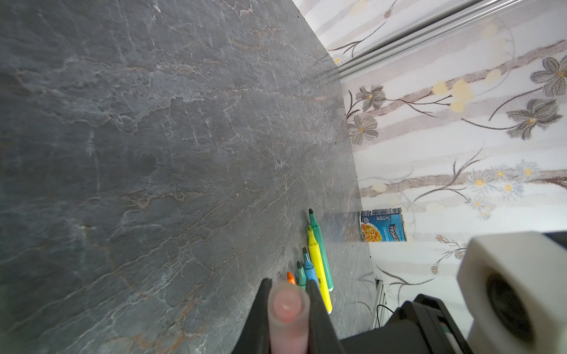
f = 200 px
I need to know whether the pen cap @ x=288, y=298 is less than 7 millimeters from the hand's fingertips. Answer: No.
